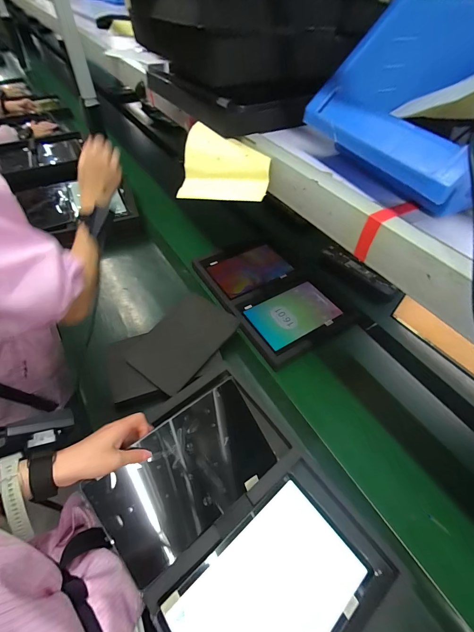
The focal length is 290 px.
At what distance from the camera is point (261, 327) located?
2.494ft

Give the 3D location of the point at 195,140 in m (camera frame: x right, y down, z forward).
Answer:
(-0.060, -0.252, 0.412)

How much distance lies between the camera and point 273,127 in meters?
0.433

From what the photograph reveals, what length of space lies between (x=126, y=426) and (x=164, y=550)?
0.178 m

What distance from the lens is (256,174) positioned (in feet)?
1.242

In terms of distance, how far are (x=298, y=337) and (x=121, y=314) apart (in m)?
0.482

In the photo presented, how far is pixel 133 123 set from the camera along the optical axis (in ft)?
5.414

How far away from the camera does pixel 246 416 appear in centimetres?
60.4

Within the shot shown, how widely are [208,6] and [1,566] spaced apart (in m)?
0.513

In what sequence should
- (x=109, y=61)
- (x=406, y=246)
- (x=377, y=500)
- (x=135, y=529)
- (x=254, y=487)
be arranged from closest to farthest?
(x=406, y=246), (x=135, y=529), (x=254, y=487), (x=377, y=500), (x=109, y=61)

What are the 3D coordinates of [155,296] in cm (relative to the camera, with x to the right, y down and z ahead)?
(-23.4, -5.6, 82.1)

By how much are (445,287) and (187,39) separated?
405 millimetres

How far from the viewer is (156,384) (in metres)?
0.616

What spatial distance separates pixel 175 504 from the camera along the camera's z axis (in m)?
0.413

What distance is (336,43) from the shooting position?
1.250 ft

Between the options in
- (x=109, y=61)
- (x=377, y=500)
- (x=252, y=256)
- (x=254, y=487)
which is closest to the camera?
(x=254, y=487)

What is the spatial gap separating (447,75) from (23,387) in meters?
0.874

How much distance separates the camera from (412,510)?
0.524m

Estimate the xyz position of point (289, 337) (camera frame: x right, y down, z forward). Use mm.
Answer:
(134, 56, 737)

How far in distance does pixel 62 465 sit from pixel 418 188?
0.467 m

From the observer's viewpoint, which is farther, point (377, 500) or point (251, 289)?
point (251, 289)

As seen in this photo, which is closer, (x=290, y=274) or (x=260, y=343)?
(x=260, y=343)

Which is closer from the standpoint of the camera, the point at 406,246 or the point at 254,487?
the point at 406,246
